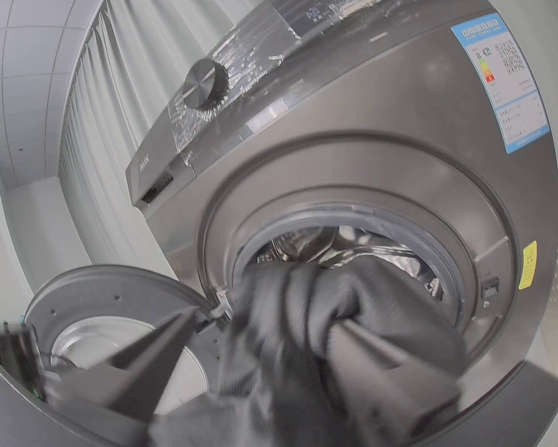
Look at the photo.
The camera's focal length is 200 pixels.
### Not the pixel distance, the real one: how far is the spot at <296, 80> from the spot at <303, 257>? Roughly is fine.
Roughly 0.51m.

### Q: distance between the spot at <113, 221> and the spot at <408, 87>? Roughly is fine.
Roughly 2.26m.

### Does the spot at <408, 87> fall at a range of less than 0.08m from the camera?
No.

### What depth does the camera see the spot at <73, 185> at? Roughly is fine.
Roughly 2.00m.

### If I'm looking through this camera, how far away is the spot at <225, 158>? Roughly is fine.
Roughly 0.21m.

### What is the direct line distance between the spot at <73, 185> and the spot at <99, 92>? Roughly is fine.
Roughly 2.06m.

